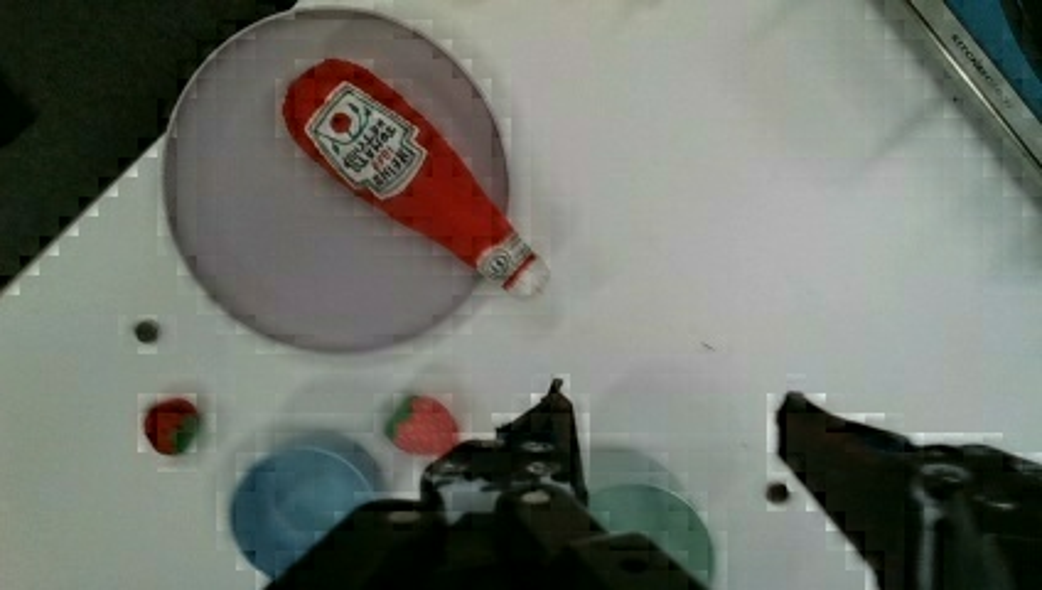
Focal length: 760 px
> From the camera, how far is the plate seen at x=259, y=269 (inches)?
about 21.4 in
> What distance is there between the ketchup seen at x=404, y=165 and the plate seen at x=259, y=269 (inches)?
about 5.3 in
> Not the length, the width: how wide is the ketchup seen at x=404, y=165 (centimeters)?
about 6.2 cm
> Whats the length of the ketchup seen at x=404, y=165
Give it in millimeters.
about 216 mm
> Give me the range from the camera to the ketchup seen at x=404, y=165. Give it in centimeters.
about 50.7 cm
